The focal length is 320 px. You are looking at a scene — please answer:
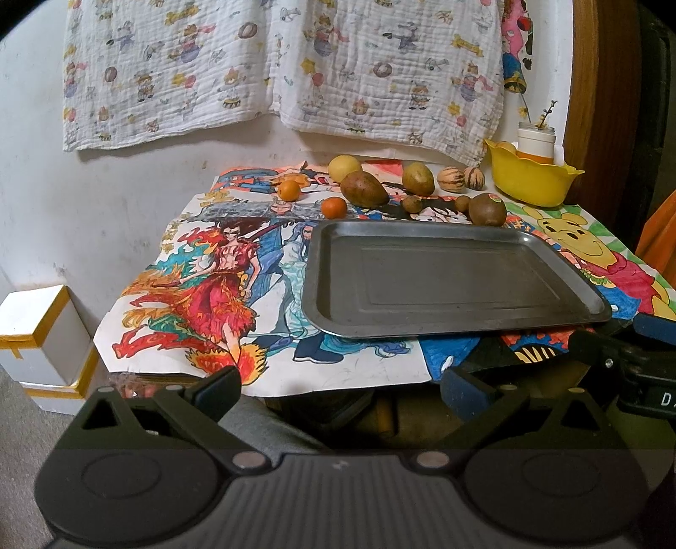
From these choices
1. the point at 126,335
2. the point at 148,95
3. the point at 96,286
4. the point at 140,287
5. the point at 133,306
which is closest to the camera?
the point at 126,335

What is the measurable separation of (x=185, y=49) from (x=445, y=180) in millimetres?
574

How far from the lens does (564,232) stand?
44.5 centimetres

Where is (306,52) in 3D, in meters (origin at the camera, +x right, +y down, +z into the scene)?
(-0.060, -0.411, 0.417)

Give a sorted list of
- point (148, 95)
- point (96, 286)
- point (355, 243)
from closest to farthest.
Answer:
point (355, 243), point (148, 95), point (96, 286)

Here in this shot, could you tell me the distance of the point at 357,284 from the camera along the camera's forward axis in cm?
28.9

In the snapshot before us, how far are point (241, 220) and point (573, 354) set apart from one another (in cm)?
37.2

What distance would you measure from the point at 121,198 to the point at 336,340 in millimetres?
670

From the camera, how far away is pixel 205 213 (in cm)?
39.5

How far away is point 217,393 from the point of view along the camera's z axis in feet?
0.358

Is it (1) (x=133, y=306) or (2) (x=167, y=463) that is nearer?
(2) (x=167, y=463)

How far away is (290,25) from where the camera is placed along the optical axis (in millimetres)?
384

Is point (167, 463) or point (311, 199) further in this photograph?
point (311, 199)

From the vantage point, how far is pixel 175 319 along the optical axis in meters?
0.229

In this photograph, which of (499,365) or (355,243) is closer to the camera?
(499,365)

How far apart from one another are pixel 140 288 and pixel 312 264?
0.169 m

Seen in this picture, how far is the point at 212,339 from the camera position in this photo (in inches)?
8.96

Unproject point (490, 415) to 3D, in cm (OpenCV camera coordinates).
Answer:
(4.2, 3.4, 7.6)

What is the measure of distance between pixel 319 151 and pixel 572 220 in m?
0.532

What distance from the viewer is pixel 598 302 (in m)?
0.246

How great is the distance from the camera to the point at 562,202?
51.1 cm

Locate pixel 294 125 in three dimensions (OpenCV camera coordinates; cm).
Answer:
(-8.3, -29.4, 48.9)

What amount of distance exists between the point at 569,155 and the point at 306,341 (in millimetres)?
720
